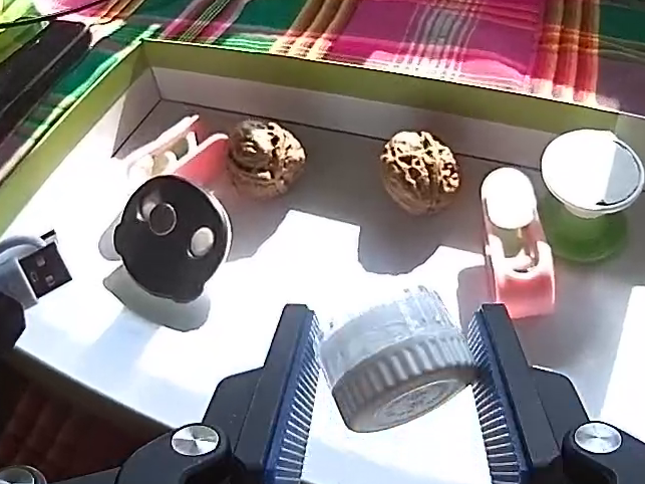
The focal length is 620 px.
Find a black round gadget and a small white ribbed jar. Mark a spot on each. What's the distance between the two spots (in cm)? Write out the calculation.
Black round gadget: at (175, 242), depth ≈ 20.2 cm
Small white ribbed jar: at (393, 373), depth ≈ 10.0 cm
Difference in the image plane ≈ 7.4 cm
Depth difference = 20.2 - 10.0 = 10.2 cm
Straight-line distance = √(difference in the image plane² + depth difference²) = √(7.4² + 10.2²) = 12.6 cm
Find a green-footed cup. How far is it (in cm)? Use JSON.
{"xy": [589, 197], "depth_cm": 18.4}
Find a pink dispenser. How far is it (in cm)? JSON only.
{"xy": [519, 252], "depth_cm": 18.6}
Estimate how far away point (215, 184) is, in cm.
23.8
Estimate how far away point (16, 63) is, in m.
0.303
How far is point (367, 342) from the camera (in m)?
0.104
